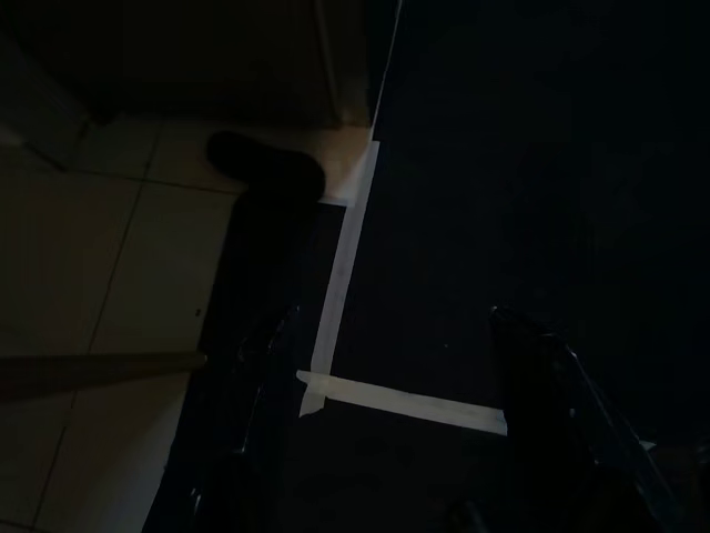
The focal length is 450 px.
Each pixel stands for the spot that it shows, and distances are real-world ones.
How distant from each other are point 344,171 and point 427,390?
375 mm

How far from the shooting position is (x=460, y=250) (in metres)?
0.713

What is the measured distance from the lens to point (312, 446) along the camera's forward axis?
2.134 ft

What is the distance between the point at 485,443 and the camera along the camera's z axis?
64.1 cm

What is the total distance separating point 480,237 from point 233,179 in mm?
423

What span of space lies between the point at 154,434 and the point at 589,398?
733 mm

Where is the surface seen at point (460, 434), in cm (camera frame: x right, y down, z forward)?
(14.2, 24.0, 64.6)

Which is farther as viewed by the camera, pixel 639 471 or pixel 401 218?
pixel 401 218

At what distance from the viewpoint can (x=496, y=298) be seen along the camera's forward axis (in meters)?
0.692

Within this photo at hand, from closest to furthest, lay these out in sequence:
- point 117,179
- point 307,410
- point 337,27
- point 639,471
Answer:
point 639,471 < point 337,27 < point 307,410 < point 117,179

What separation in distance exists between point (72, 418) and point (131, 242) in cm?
28.9

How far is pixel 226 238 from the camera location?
0.742 meters

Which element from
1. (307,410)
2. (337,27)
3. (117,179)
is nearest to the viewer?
(337,27)

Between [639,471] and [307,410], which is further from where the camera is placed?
[307,410]

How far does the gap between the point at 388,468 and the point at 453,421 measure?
0.113m

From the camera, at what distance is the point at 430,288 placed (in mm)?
700

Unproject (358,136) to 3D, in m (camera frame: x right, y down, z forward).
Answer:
(-0.004, -0.224, 0.775)

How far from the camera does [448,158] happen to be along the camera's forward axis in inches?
29.75

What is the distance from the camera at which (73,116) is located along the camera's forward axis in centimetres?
81.1

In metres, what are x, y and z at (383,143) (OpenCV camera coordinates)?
(0.037, -0.209, 0.769)

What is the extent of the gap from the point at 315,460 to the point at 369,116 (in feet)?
1.711

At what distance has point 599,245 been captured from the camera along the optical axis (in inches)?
27.94

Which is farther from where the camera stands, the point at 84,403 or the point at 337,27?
the point at 84,403
